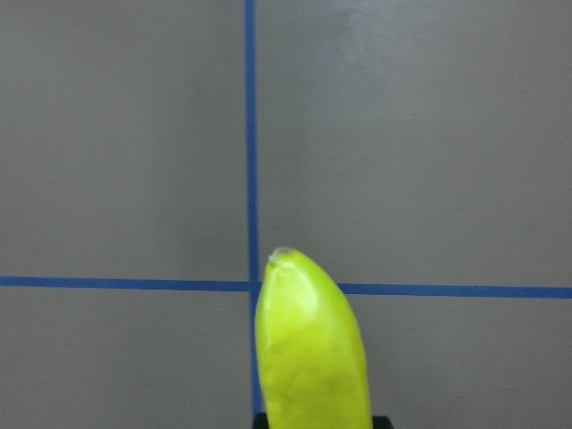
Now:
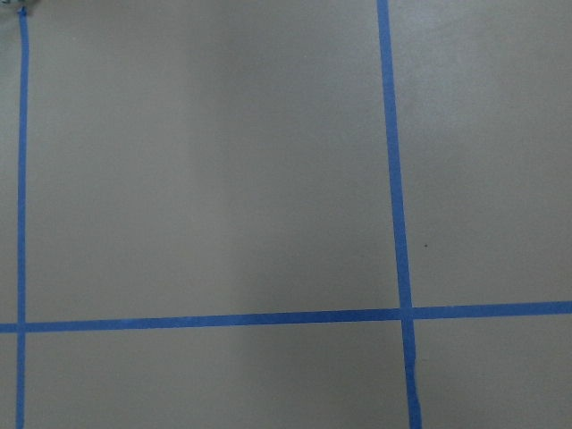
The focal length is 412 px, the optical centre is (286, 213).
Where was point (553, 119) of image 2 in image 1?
[464, 108]
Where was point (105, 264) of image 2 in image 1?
[33, 222]
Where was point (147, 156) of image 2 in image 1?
[75, 117]
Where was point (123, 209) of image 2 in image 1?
[51, 169]
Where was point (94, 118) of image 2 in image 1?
[19, 72]
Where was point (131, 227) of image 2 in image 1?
[60, 188]
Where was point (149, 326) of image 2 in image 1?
[78, 284]
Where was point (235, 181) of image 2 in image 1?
[163, 148]
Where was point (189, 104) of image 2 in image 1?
[118, 65]
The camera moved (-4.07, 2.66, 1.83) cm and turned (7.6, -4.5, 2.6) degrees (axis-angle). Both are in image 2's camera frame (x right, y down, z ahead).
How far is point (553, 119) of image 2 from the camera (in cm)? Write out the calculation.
Match in image 1: (464, 108)
Lens distortion: small
Without the rotation = (464, 108) rotated by (-7.6, 4.5, -2.6) degrees = (495, 153)
Disparity in x = 495 - 553 = -58 px
Pixels from centre = 495 - 286 = 209 px
Depth = (focal length * move right - pixels from centre * move ahead) / disparity = (412 * (-4.07) - 209 * 1.83) / (-58) = (-1676.84 - 382.47) / (-58) = -2059.31 / (-58) = 35.5 cm
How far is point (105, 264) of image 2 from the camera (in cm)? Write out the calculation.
Match in image 1: (33, 222)
Lens distortion: small
Without the rotation = (33, 222) rotated by (-7.6, 4.5, -2.6) degrees = (74, 286)
Disparity in x = 74 - 105 = -31 px
Pixels from centre = 74 - 286 = -212 px
Depth = (focal length * move right - pixels from centre * move ahead) / disparity = (412 * (-4.07) - (-212) * 1.83) / (-31) = (-1676.84 - (-387.96)) / (-31) = -1288.88 / (-31) = 41.6 cm
